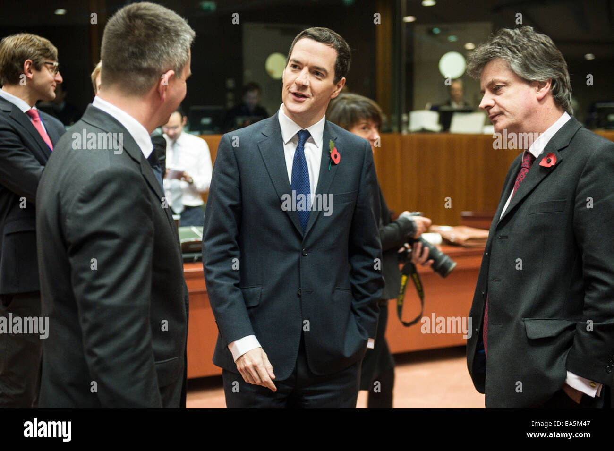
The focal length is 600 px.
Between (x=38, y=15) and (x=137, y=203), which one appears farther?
(x=38, y=15)

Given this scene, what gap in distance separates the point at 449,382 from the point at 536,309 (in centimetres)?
249

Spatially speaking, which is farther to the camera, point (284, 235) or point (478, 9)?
point (478, 9)

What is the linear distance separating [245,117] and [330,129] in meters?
4.14

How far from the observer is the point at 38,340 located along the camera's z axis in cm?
261

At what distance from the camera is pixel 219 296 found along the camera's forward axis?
1.70 m

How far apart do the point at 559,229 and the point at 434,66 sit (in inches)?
212

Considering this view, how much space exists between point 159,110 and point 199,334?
8.21 feet

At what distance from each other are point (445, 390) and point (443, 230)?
1.29m

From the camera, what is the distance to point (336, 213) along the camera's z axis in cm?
181

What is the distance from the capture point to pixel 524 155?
1.80 meters

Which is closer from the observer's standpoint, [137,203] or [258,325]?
[137,203]

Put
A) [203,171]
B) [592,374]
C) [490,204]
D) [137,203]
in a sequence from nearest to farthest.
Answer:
[137,203], [592,374], [203,171], [490,204]

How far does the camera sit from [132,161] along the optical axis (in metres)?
1.22

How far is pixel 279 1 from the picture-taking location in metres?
6.23

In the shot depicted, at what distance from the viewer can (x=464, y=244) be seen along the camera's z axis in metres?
4.37

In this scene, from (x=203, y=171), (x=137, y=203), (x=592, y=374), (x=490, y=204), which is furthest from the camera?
(x=490, y=204)

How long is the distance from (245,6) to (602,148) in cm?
516

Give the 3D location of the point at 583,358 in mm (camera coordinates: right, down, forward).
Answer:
(719, 345, 1552)

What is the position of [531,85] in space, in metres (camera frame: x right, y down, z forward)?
(0.65, -0.41, 1.73)

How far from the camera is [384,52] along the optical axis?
21.2ft

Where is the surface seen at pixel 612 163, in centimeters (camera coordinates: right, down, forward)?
(81, -16, 158)

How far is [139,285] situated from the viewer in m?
1.15
